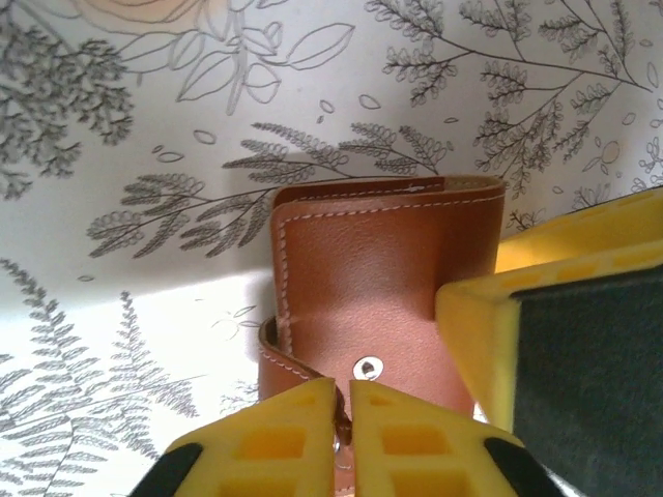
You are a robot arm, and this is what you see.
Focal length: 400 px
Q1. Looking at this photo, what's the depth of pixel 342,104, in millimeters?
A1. 115 millimeters.

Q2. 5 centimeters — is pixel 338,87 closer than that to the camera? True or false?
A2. False.

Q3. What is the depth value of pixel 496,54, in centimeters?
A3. 12.7 centimeters.

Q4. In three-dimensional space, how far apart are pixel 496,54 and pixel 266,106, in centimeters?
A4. 7.6 centimeters.

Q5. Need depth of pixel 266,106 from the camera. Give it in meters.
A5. 0.108 meters.

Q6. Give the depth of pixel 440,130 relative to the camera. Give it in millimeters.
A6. 129 millimeters.

